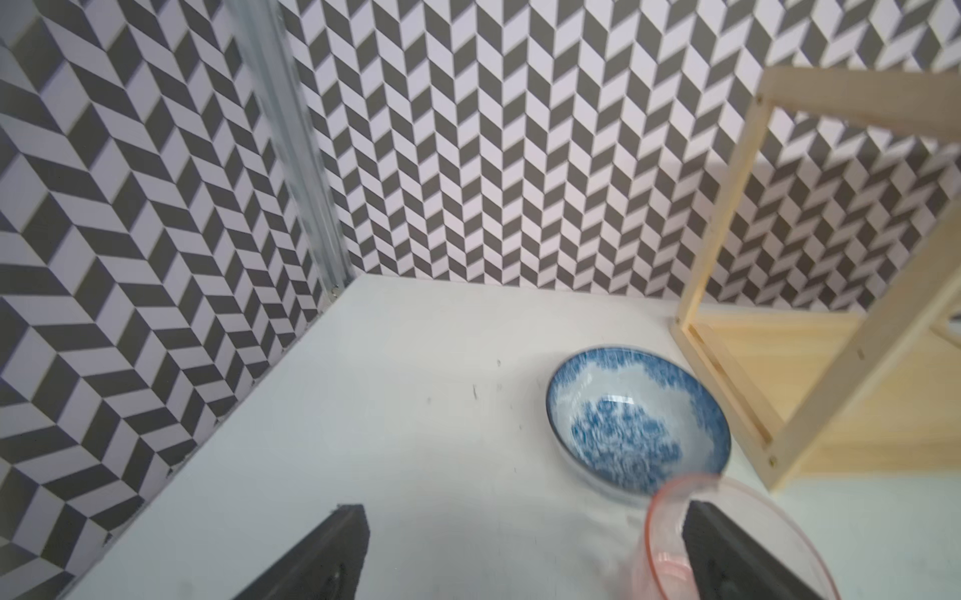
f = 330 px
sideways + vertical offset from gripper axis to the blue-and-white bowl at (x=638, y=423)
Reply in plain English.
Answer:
Aligning the claw with the blue-and-white bowl at (x=638, y=423) in gripper coordinates takes 0.10 m to the right and 0.10 m down.
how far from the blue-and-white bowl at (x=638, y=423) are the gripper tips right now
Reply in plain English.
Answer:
From the fingertips, the distance to the blue-and-white bowl comes to 0.20 m.
